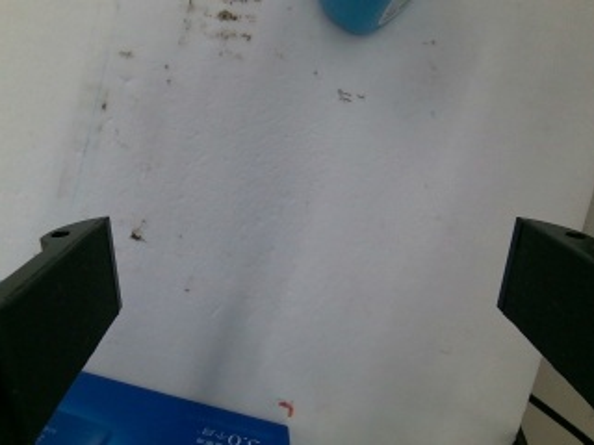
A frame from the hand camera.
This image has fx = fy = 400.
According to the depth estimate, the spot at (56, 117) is two hundred nineteen millimetres from the camera.
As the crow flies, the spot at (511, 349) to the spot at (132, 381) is two hundred thirty millimetres.
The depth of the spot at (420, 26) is two hundred thirty-seven millimetres.
